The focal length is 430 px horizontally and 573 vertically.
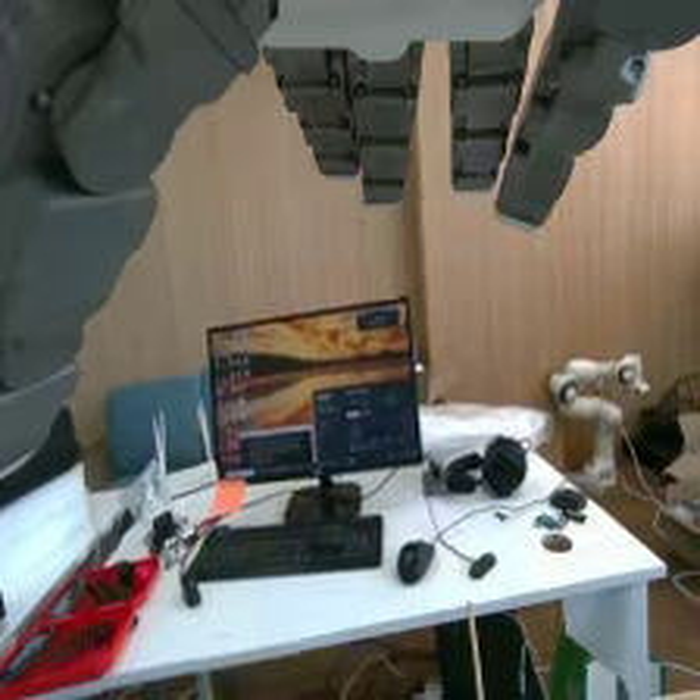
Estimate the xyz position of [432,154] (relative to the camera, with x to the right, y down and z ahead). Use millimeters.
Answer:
(461, -861, 2516)

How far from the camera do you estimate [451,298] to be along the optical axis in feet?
8.425

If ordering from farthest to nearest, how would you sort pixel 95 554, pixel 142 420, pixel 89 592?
pixel 142 420 > pixel 95 554 > pixel 89 592

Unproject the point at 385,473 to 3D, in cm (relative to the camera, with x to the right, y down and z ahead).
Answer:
(9.2, 27.6, 125.7)

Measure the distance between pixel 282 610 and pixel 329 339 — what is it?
0.497m

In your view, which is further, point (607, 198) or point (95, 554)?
point (607, 198)

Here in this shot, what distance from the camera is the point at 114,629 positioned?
80.8 centimetres

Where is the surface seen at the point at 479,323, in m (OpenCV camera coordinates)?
(0.759, -0.115, 2.595)

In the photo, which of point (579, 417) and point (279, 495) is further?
point (579, 417)

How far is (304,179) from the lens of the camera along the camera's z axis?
8.670 feet

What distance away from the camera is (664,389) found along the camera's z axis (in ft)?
9.068

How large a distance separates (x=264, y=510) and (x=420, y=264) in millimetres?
1750

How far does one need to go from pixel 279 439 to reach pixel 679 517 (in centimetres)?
186.3

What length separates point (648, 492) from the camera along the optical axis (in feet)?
8.149

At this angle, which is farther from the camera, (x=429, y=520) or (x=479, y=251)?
(x=479, y=251)

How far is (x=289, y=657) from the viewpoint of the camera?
5.885 ft

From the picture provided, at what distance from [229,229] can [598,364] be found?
7.629 feet

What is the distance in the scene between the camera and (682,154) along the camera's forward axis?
2.629m

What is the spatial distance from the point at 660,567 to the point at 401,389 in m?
0.583

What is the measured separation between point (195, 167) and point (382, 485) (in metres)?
2.093

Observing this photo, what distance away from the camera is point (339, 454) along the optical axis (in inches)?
43.36

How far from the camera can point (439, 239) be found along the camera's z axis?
8.339ft

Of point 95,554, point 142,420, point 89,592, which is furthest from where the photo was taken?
point 142,420
